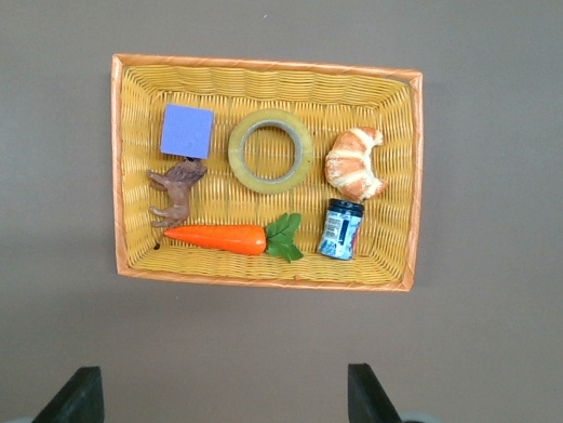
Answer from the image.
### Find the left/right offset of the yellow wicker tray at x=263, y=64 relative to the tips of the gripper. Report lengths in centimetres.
2.5 centimetres to the right

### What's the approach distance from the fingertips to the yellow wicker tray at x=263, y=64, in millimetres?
About 379 millimetres

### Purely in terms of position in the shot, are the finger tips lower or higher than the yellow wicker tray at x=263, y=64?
Lower

